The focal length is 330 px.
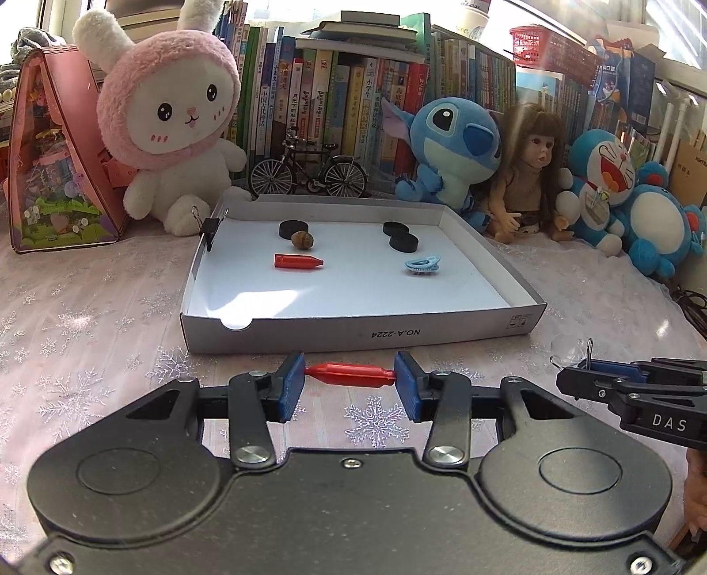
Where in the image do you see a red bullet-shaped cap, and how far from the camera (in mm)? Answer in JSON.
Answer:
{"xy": [297, 261], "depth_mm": 308}

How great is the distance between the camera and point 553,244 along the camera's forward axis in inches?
18.63

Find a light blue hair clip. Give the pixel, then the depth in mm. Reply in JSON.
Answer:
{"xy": [421, 265], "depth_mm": 332}

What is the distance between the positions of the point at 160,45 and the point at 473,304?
397 mm

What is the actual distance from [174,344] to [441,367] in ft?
0.652

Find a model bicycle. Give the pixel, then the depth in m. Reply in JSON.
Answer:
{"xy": [309, 170], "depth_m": 0.487}

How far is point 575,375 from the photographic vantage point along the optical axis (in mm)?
173

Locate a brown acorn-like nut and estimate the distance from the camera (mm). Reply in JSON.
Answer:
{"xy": [302, 240], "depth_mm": 334}

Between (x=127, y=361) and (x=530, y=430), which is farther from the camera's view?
(x=127, y=361)

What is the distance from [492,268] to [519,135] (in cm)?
24.4

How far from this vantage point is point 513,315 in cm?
25.6

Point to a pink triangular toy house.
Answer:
(58, 159)

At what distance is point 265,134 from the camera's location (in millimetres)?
457

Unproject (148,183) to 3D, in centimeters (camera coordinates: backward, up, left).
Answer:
(-30.4, 10.5, 22.5)

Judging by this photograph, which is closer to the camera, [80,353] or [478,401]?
[478,401]

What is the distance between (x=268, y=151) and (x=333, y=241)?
21.7 cm

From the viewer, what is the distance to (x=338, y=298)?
284mm

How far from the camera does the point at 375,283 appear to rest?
31.2 cm

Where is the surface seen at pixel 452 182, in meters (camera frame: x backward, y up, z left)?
(-0.433, 0.134, -0.142)

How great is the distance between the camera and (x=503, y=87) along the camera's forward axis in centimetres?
52.1

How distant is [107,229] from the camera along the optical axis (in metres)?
0.302

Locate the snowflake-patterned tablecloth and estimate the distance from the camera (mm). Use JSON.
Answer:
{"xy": [89, 319], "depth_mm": 210}

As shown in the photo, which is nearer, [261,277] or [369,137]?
[261,277]
